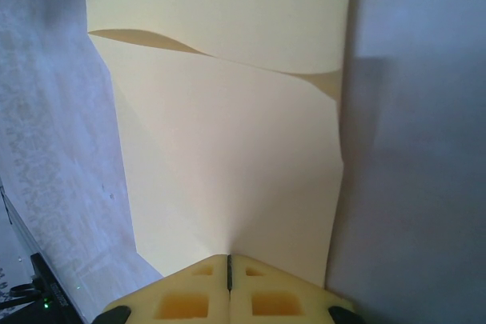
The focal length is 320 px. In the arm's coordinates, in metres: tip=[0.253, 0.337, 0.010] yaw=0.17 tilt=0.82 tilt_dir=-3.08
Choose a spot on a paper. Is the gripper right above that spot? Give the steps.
Paper: at (230, 146)
Going straight down, the gripper lands at: (235, 269)
Error right in the picture ≈ -0.001 m
Error up in the picture ≈ 0.040 m
Picture right, in the arm's axes = (cos(yaw), sin(yaw)) = (cos(0.17), sin(0.17)) = (0.986, 0.169)
Picture up, in the arm's axes = (-sin(yaw), cos(yaw)) = (-0.169, 0.986)
Move = error right × picture right + error up × picture up = -0.001 × (0.986, 0.169) + 0.040 × (-0.169, 0.986) = (-0.008, 0.039) m
Target = tip + move = (0.253, 0.337) + (-0.008, 0.039) = (0.245, 0.376) m
Distance to move = √((-0.008)² + 0.039²) = 0.040 m
Lined up (within 0.02 m)? 0.040 ≥ 0.02, so no
